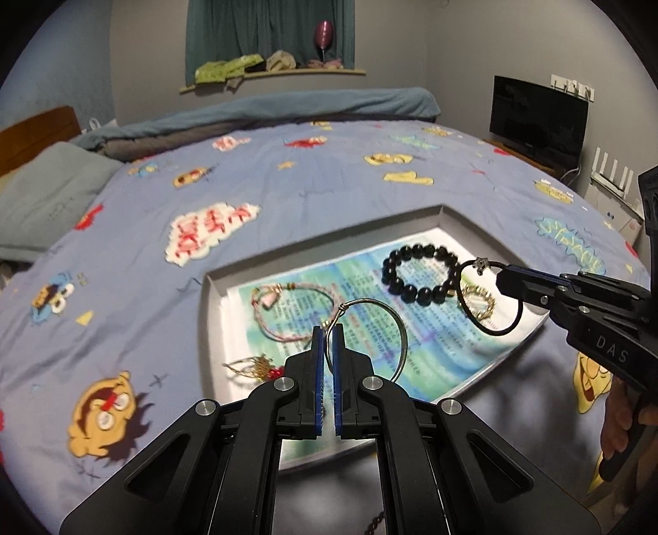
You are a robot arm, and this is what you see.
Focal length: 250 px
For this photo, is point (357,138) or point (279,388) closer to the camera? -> Closer: point (279,388)
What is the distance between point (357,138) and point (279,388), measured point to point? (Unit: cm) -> Estimated: 79.9 cm.
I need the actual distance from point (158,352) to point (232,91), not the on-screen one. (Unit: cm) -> approx 219.1 cm
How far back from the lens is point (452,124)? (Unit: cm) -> Its depth is about 171.3 cm.
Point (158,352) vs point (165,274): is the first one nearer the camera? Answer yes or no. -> yes
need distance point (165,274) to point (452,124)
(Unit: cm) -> approx 230.4 cm
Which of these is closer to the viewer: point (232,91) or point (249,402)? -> It looks like point (249,402) is nearer.
